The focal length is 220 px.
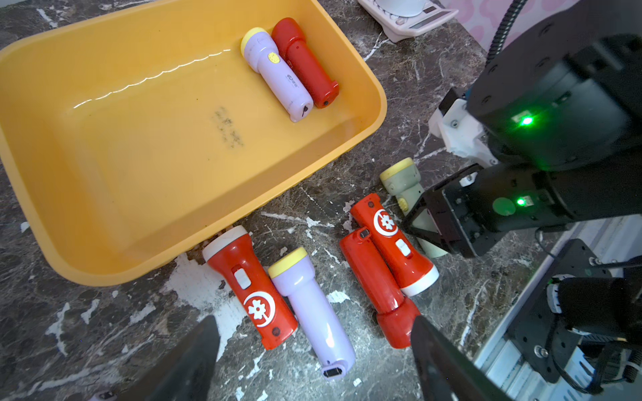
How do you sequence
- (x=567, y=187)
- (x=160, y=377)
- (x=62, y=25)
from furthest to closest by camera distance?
1. (x=62, y=25)
2. (x=567, y=187)
3. (x=160, y=377)

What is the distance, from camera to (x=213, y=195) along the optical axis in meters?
0.270

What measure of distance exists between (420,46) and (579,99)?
14.70 inches

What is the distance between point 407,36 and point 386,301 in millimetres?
389

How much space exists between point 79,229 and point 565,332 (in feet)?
1.848

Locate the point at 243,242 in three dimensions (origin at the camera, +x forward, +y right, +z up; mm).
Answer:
(226, -72, -41)

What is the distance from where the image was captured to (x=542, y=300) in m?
0.300

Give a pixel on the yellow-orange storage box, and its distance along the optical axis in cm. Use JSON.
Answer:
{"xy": [379, 104], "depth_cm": 26.9}

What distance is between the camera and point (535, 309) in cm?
29.4

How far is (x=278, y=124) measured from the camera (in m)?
0.311

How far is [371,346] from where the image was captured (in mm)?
258

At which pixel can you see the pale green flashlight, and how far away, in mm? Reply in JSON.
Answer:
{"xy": [402, 180], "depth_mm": 288}

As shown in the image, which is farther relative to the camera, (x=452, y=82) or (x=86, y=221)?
(x=452, y=82)

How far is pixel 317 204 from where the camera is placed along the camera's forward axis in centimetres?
29.3

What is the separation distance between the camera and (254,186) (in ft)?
0.922

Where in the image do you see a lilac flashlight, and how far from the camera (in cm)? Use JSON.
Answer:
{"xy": [313, 313], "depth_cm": 22.7}

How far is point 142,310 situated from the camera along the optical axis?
0.749 feet

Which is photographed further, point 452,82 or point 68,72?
point 452,82

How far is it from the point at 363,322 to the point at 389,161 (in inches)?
8.09

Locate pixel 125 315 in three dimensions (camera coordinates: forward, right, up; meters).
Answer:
(0.225, -0.190, -0.110)
